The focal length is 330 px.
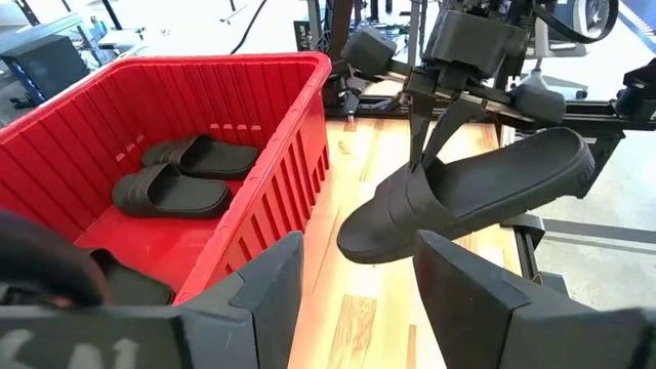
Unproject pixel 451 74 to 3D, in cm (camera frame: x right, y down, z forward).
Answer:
(10.2, -9.6, 27.8)

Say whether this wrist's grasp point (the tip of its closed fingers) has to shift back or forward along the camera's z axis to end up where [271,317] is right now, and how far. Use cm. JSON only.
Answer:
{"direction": "back", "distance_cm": 4.2}

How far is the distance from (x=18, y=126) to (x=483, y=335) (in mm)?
645

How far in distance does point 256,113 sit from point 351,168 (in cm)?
20.8

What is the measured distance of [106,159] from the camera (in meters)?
0.610

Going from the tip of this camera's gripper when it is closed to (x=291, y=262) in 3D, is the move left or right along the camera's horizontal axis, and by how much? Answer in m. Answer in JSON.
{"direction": "left", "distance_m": 0.020}

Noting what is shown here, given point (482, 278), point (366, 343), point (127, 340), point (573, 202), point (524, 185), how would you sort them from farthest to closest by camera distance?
point (573, 202) > point (366, 343) > point (524, 185) > point (482, 278) > point (127, 340)

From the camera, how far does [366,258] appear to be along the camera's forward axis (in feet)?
1.090

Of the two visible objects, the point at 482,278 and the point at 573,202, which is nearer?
the point at 482,278

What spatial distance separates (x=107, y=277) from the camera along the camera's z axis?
0.478 meters

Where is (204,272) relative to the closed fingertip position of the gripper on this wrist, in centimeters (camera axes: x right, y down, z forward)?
(-10.7, 4.6, 14.6)

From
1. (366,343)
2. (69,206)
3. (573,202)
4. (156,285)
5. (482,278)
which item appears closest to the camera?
(482,278)

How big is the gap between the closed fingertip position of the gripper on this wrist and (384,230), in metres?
0.211

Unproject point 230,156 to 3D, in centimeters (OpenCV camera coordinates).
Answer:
(-19.7, -6.2, 65.3)

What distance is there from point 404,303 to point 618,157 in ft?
6.883

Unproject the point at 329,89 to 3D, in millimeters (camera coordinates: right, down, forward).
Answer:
(-1, -221, 745)

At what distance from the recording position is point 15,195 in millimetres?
477

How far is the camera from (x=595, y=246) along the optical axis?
1448 mm

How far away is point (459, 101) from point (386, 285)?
273 millimetres

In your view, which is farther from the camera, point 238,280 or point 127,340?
point 238,280

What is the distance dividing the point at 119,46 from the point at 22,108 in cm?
110.5

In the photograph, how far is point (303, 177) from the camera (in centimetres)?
49.5

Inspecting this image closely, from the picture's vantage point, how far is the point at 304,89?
454 millimetres

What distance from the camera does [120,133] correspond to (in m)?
0.635

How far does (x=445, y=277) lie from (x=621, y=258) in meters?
1.803

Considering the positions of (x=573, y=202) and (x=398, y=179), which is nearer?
(x=398, y=179)

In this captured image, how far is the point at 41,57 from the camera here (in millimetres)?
2740
